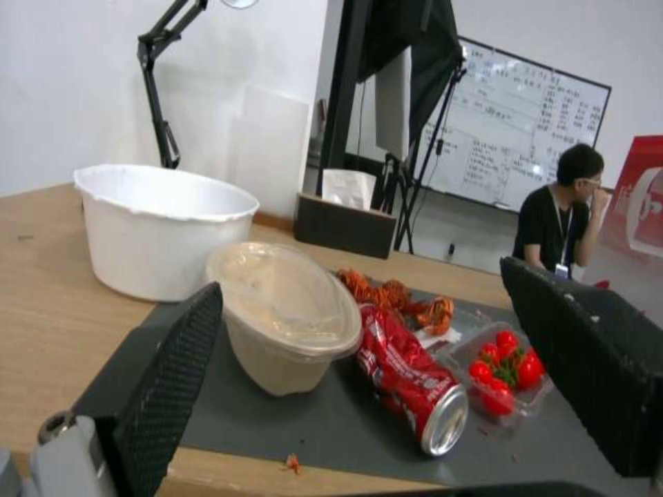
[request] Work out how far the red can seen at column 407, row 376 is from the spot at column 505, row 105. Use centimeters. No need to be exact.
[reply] 282 centimeters.
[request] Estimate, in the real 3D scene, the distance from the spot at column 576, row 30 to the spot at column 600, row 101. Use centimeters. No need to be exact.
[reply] 48 centimeters.
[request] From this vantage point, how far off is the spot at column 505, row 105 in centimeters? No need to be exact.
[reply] 262 centimeters.
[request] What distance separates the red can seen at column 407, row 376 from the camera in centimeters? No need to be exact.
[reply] 31 centimeters.
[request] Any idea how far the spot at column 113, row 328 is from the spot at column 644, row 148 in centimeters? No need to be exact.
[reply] 80 centimeters.
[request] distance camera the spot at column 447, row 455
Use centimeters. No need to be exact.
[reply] 30 centimeters.
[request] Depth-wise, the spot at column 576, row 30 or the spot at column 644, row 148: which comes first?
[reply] The spot at column 644, row 148.
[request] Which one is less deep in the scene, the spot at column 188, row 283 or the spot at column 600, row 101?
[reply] The spot at column 188, row 283.
